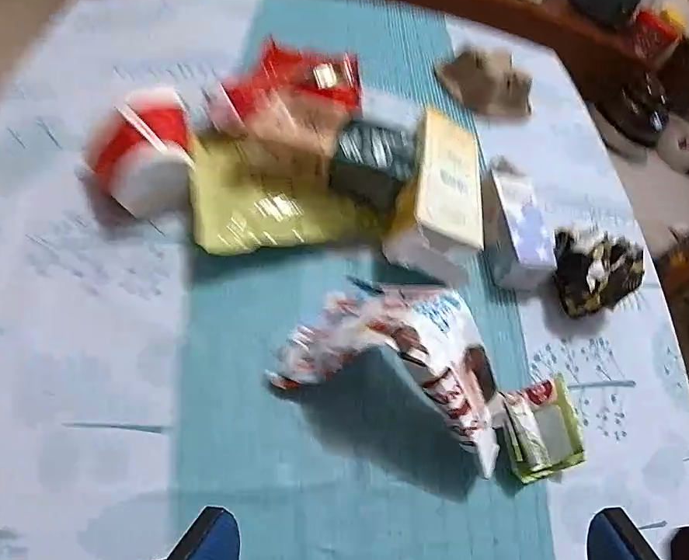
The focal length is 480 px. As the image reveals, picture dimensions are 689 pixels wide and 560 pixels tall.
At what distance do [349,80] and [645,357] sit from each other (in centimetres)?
34.5

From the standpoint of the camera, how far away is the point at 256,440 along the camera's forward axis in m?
0.243

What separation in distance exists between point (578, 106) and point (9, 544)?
67.5 centimetres

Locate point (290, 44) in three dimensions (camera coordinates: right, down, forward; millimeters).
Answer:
(-59, -240, 441)

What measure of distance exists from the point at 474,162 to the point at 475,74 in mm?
156

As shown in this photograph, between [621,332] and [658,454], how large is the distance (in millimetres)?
104

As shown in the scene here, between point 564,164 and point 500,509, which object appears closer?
point 500,509

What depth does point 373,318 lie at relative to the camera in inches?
9.49

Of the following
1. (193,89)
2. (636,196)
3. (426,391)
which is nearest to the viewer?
(426,391)

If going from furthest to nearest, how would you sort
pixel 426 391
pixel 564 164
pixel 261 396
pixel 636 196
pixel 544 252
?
1. pixel 636 196
2. pixel 564 164
3. pixel 544 252
4. pixel 261 396
5. pixel 426 391

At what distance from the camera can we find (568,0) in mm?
1712

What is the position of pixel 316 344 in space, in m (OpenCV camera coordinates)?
(-0.015, 0.034, 0.251)

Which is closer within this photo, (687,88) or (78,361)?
(78,361)

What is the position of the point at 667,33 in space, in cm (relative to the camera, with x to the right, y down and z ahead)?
(126.8, -114.9, 149.5)

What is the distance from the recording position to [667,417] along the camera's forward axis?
12.13 inches

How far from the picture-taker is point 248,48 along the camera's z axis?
0.426 m

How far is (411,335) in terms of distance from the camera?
221mm

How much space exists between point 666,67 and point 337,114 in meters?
2.187

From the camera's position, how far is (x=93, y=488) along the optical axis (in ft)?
0.692

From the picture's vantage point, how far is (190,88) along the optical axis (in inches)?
15.00

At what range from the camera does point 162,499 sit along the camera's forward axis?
216 mm

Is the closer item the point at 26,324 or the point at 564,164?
the point at 26,324

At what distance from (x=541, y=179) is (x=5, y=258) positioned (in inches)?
17.33
